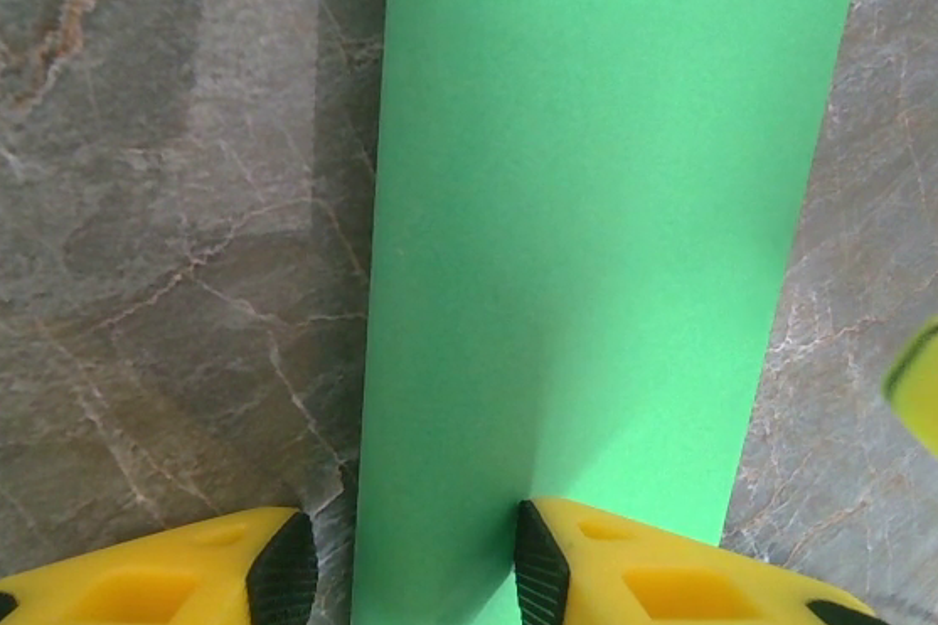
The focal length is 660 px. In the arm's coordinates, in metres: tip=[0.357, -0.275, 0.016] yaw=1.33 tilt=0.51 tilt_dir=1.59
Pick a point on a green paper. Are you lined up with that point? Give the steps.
Green paper: at (613, 44)
Spot straight below the gripper: (406, 526)
Offset right in the image ≈ 0.031 m
Offset up in the image ≈ 0.063 m
Image right, in the arm's axes = (cos(yaw), sin(yaw)) = (cos(1.33), sin(1.33)) = (0.238, 0.971)
Image up, in the arm's axes = (-sin(yaw), cos(yaw)) = (-0.971, 0.238)
Move = offset right × image right + offset up × image up = 0.031 × (0.238, 0.971) + 0.063 × (-0.971, 0.238) = (-0.054, 0.045) m
Goal = tip + move = (0.357, -0.275) + (-0.054, 0.045) = (0.303, -0.230) m
Distance to move = √((-0.054)² + 0.045²) = 0.070 m
Lined up (within 0.02 m)? 0.070 ≥ 0.02, so no
